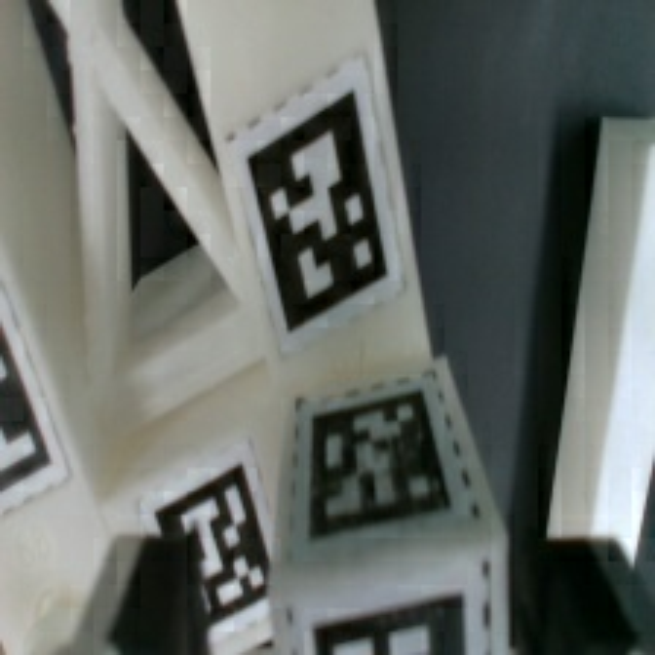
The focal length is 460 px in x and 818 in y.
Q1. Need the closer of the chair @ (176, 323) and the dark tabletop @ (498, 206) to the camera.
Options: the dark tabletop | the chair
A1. the chair

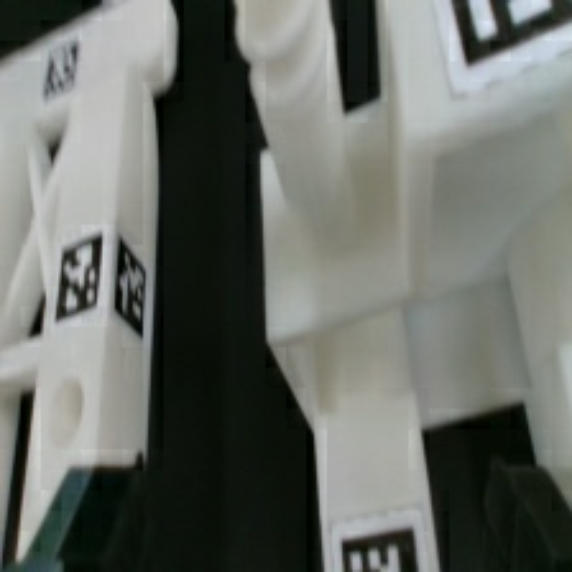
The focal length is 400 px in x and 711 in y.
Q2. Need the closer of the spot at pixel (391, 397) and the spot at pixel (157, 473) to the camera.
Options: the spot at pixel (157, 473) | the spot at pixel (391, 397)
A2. the spot at pixel (391, 397)

